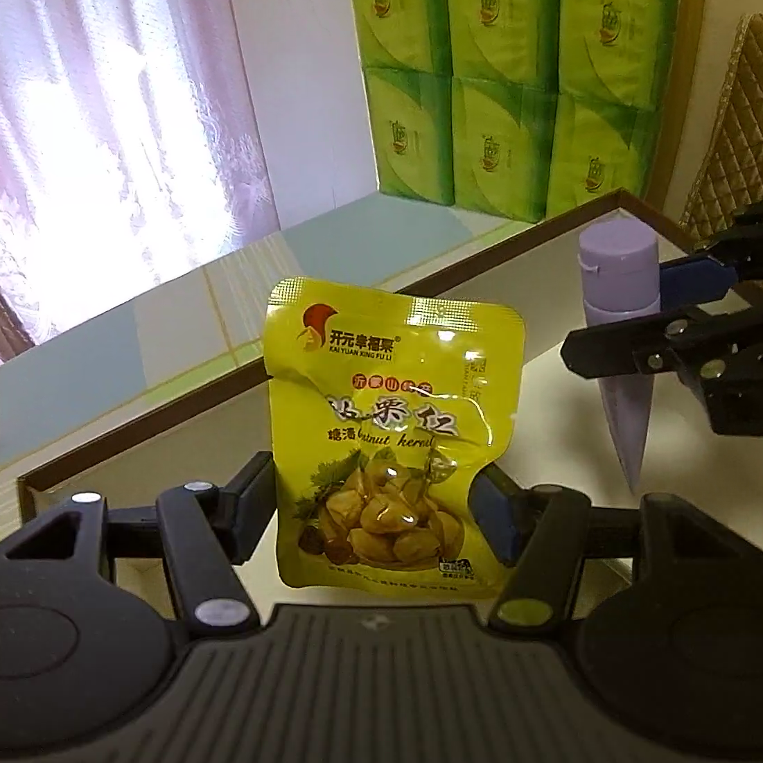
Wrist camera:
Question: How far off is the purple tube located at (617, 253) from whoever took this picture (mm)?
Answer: 152 mm, roughly.

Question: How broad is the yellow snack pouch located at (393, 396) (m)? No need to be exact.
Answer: Close to 0.07 m.

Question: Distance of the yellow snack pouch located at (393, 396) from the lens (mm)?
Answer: Approximately 152 mm.

